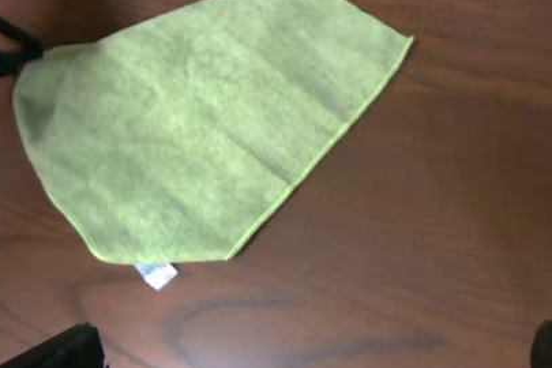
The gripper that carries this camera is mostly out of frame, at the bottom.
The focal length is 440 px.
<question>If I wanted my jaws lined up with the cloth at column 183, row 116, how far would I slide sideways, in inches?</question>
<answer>4.4 in left</answer>
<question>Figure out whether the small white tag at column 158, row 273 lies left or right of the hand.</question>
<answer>left</answer>
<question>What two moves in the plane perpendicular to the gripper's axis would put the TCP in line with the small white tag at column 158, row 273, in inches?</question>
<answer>4.8 in left; 5.1 in down</answer>
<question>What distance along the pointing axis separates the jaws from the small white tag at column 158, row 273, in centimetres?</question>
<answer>roughly 21.9 cm</answer>
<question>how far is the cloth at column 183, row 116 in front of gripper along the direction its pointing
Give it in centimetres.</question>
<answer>roughly 29.9 cm</answer>
